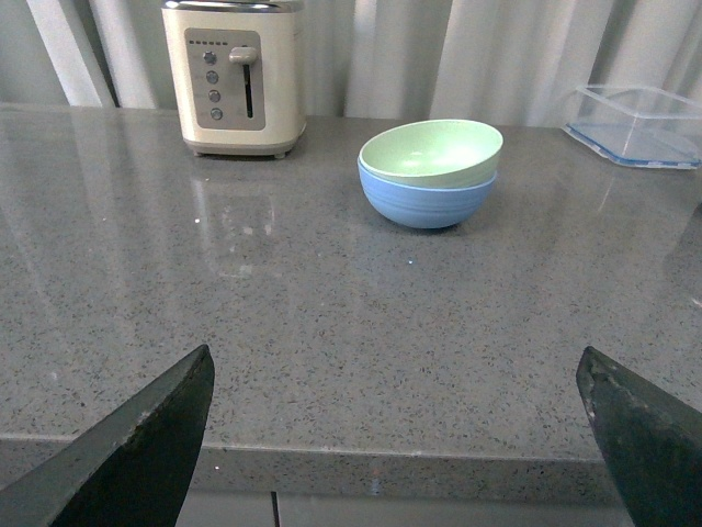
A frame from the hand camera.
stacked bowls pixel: (430, 177)
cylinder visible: N.
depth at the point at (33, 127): 67.7cm.
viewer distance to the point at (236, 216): 44.2cm.
